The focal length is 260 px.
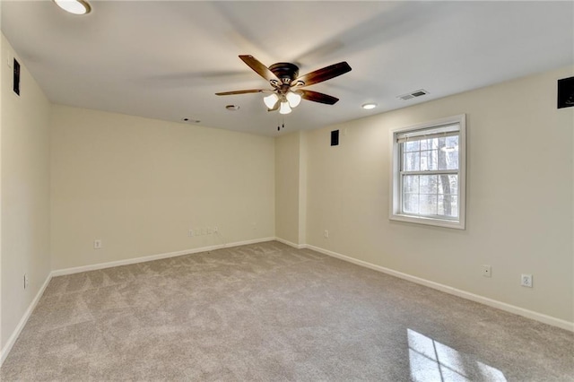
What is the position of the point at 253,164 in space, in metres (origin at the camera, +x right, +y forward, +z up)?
(-0.73, 5.56, 0.57)

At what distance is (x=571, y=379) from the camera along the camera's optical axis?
5.62 feet

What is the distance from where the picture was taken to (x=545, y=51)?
208 cm

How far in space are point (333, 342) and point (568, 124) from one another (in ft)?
9.33

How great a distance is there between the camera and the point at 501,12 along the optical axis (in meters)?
1.63

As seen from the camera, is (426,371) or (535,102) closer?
(426,371)

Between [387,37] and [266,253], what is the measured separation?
12.6 ft

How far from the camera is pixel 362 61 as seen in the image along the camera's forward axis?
7.49 feet

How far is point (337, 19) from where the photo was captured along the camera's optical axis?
1707 millimetres

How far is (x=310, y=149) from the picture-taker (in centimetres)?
512

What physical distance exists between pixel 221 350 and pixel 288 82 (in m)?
2.31

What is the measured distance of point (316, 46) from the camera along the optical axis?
202 centimetres

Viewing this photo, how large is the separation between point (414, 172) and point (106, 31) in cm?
362

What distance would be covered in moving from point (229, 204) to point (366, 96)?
131 inches

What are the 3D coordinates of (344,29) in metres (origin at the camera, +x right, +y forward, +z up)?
(0.41, 1.82, 1.14)

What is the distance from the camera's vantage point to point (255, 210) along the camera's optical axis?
5598 mm

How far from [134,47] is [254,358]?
8.47 ft

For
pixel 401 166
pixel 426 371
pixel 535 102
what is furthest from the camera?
pixel 401 166

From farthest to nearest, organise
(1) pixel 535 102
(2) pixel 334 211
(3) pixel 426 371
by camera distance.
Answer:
1. (2) pixel 334 211
2. (1) pixel 535 102
3. (3) pixel 426 371

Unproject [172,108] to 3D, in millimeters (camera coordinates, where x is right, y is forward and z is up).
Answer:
(-1648, 3713, 1183)

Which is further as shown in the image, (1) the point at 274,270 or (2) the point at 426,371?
(1) the point at 274,270

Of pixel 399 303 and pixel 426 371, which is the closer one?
pixel 426 371

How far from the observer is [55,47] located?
2092 mm
